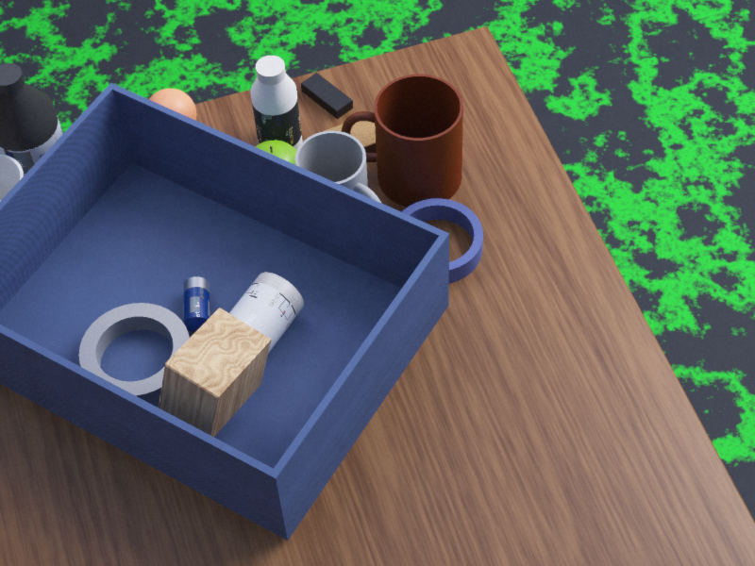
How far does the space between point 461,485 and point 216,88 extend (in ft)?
4.49

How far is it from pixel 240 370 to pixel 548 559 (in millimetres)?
326

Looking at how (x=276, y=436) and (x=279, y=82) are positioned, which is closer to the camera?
(x=276, y=436)

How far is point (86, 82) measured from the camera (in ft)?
8.53

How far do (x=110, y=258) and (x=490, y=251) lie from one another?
0.40m

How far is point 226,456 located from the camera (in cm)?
127.0

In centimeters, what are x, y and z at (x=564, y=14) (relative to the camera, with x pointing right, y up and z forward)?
(33.8, 48.4, 265.6)

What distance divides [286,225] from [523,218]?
24.9 centimetres

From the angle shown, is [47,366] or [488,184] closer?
[47,366]

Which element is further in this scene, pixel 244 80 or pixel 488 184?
pixel 244 80

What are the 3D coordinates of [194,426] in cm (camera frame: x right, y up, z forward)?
(-16.6, -13.1, 134.0)

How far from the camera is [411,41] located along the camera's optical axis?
2629 millimetres

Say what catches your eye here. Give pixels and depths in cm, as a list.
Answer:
- block (214, 373): 131.1 cm

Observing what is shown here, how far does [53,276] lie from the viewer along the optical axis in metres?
1.53

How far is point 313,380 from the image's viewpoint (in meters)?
1.44

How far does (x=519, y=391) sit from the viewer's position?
4.691 ft

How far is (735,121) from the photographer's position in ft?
8.18

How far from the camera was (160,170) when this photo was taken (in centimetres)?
158.9
